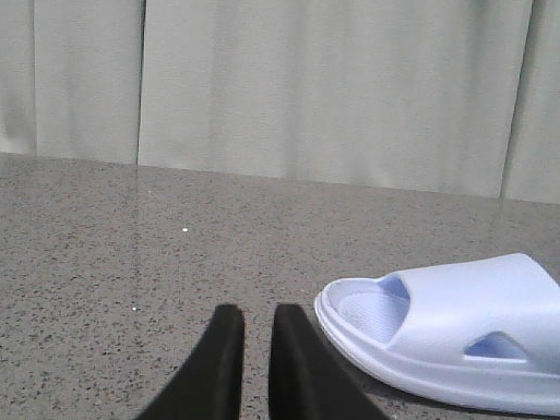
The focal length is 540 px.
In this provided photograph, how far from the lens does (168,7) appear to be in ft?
1.89

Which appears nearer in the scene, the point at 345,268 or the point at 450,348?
the point at 450,348

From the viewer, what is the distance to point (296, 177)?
65.6cm

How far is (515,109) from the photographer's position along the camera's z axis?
633 mm

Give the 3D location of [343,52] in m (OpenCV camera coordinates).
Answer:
(0.072, -0.179, 0.610)

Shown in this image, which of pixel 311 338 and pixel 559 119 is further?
pixel 559 119

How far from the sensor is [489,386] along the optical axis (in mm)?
273

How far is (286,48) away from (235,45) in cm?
5.8

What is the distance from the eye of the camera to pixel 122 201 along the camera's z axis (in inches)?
20.25

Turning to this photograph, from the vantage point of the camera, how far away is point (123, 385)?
0.27m

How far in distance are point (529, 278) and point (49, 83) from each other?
529 mm

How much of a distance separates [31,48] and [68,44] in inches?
1.74

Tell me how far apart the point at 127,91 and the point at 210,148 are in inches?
4.51

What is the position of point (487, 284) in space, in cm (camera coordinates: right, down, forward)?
(11.3, 4.0, 30.2)

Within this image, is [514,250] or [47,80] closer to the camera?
[514,250]

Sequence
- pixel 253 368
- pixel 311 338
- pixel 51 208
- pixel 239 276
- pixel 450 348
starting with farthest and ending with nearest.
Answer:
pixel 51 208 > pixel 239 276 > pixel 253 368 > pixel 450 348 > pixel 311 338

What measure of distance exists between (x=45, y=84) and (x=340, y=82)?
1.104ft

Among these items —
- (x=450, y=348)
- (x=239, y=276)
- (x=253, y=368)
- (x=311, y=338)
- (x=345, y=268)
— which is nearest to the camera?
(x=311, y=338)

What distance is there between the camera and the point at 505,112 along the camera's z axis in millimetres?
629

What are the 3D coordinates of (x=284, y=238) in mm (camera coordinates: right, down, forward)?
(4, 25, 468)

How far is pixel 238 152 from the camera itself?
2.087 feet

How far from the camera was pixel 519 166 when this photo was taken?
0.65 metres

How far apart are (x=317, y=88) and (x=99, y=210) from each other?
28.5cm
